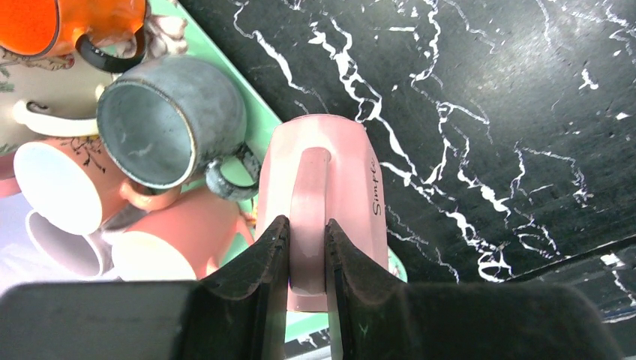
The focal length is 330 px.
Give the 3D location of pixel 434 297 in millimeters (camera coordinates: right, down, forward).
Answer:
(12, 12, 33)

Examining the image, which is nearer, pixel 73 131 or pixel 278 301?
pixel 278 301

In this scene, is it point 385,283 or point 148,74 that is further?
point 148,74

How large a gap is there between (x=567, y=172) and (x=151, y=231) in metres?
0.322

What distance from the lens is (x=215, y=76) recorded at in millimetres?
236

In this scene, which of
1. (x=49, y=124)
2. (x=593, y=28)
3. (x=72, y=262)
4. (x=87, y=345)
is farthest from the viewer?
(x=72, y=262)

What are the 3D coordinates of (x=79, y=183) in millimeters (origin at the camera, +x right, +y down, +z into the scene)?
(-175, 0, 242)

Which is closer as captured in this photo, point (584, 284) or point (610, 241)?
point (610, 241)

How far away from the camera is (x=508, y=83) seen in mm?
226

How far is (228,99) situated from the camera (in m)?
0.240

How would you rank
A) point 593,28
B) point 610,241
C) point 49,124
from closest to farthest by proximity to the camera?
point 593,28 → point 49,124 → point 610,241

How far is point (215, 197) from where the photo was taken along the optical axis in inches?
12.51

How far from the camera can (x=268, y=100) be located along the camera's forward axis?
0.284 metres

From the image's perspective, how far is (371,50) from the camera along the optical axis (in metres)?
0.242

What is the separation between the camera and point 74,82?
0.276m

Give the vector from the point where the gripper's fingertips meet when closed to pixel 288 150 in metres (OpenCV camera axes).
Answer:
(-0.011, -0.036, 0.032)

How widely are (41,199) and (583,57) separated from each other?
1.347 feet

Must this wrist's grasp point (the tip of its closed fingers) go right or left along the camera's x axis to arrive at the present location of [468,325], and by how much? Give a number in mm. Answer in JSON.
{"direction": "right", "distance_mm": 17}

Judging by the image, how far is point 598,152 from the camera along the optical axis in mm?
230

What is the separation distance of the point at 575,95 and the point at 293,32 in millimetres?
205

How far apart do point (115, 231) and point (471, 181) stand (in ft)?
1.065

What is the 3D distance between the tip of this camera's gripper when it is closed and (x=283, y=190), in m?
0.028

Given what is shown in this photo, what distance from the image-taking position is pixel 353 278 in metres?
0.077

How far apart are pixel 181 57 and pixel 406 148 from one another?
0.612 feet

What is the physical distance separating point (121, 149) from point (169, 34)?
0.109m

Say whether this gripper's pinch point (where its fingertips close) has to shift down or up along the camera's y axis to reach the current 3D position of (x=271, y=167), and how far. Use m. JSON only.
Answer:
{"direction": "up", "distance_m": 0.026}

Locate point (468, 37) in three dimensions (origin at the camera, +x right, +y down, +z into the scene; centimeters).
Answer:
(10.7, -10.0, 22.0)
